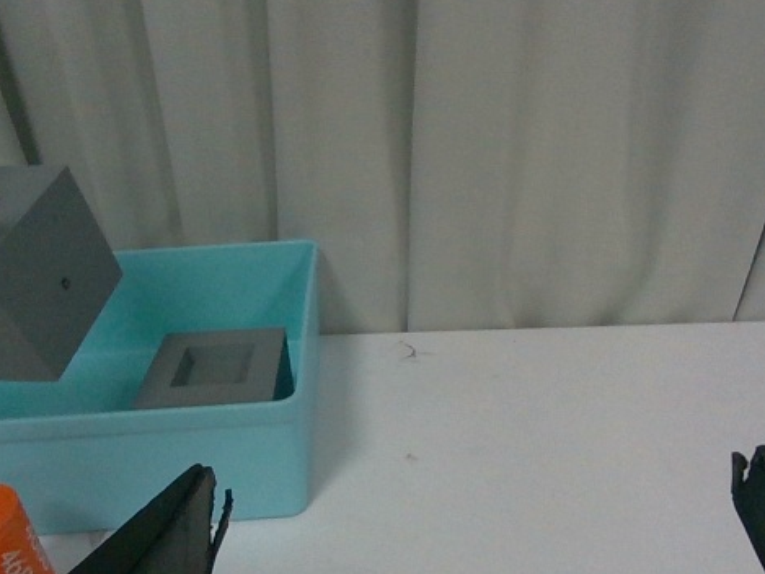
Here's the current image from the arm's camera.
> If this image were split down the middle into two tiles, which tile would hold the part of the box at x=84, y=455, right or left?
left
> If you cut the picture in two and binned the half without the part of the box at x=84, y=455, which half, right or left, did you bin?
right
